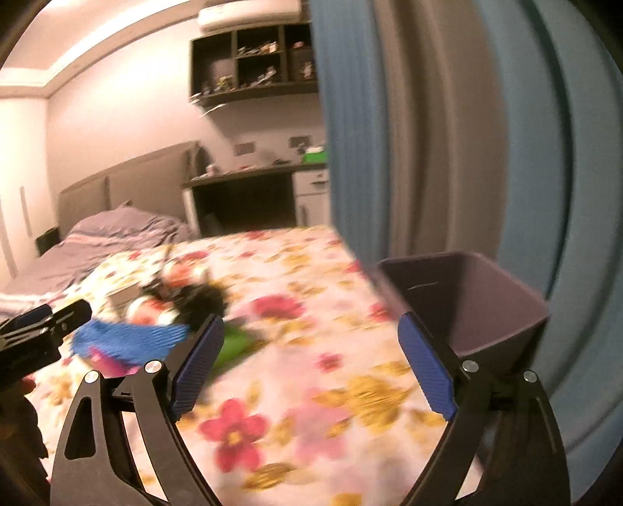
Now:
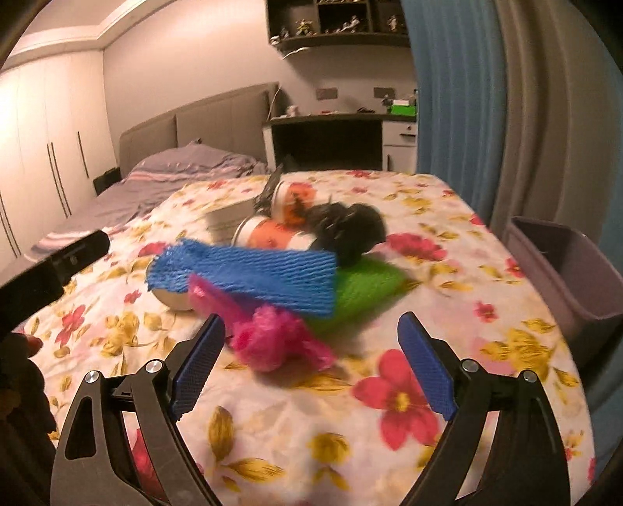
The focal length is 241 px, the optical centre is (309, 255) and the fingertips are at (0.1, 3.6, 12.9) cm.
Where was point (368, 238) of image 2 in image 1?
[212, 312]
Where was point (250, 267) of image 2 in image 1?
[130, 339]
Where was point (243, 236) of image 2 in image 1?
[129, 315]
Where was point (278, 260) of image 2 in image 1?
[148, 333]
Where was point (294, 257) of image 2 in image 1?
[159, 330]
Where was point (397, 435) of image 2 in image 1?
[229, 461]
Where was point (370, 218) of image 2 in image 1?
[209, 297]
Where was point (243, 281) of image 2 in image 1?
[123, 350]
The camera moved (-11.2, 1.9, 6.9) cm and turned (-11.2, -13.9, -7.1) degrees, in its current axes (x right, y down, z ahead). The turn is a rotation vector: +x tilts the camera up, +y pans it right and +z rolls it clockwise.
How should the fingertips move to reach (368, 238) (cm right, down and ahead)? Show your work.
In image 1: (212, 312)
Lens distortion: too large to triangulate
Depth by eye ≈ 23.6 cm
Right of the camera = (x - centre x) · depth / focal length = (368 - 309) · 23.6 / 241 = 5.8 cm
Down from the camera = (y - centre y) · depth / focal length = (238 - 255) · 23.6 / 241 = -1.7 cm
Offset = (right, down, depth) - fingertips = (5.8, -1.7, 23.6) - (0.1, 3.6, 12.9) = (5.7, -5.3, 10.7) cm
Would the fingertips close on that exact spot? no
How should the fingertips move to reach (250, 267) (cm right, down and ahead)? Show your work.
In image 1: (130, 339)
Lens distortion: too large to triangulate
Depth by eye ≈ 21.4 cm
Right of the camera ≈ -5.4 cm
Down from the camera ≈ 1.1 cm
Offset = (right, down, depth) - fingertips = (-5.4, 1.1, 21.4) - (0.1, 3.6, 12.9) = (-5.5, -2.5, 8.5) cm
Would the fingertips close on that exact spot? no
